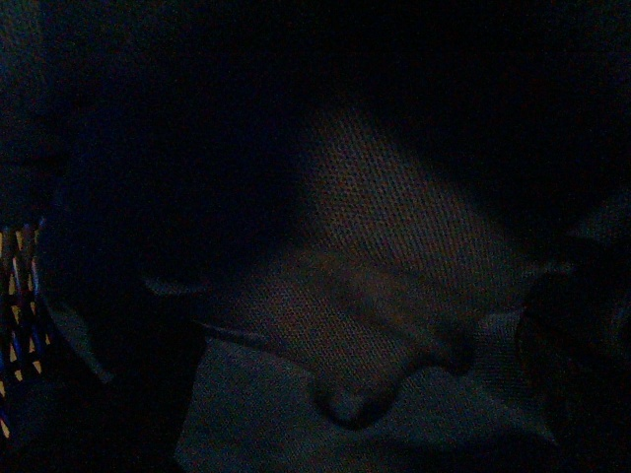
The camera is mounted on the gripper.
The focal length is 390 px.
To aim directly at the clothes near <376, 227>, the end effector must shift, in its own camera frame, up.
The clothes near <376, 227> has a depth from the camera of 78 millimeters.
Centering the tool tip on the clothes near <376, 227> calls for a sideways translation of 4 millimeters right.
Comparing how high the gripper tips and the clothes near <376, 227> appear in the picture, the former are lower.
